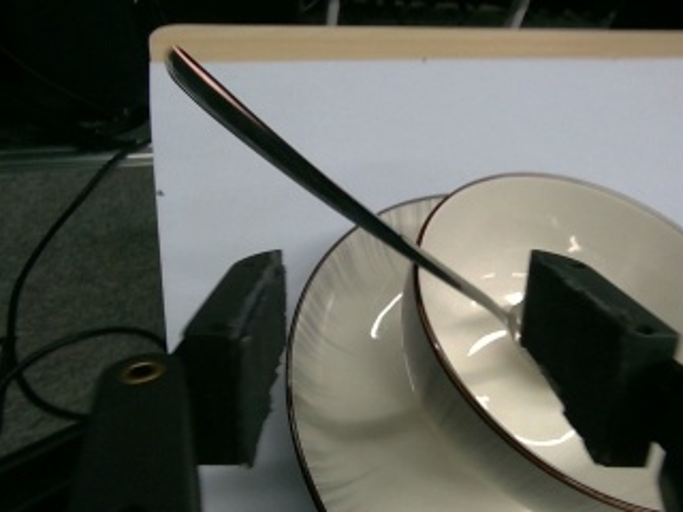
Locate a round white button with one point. I can't find the round white button in this picture.
